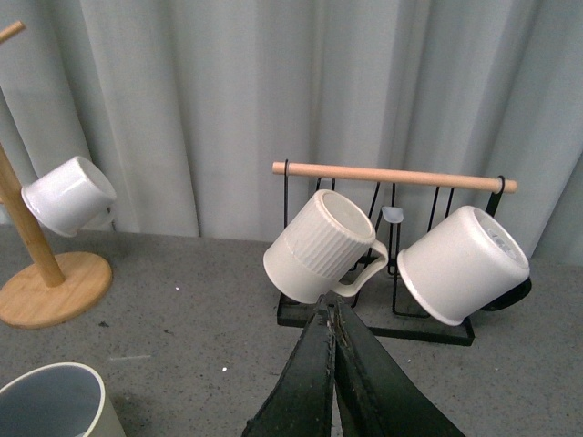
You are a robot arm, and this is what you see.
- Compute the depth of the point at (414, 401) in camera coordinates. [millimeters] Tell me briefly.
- Roughly 63 mm.
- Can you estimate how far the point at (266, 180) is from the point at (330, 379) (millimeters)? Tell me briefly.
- About 445 mm.
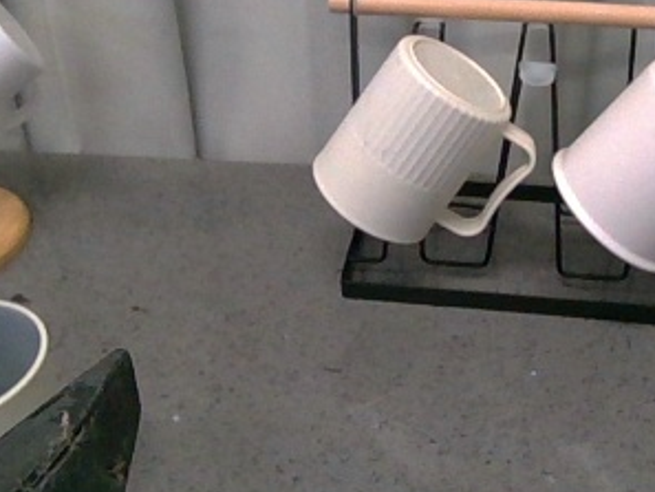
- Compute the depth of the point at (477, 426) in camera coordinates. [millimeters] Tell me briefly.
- Roughly 470 mm.
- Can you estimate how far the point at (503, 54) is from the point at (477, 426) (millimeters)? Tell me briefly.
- About 233 mm.
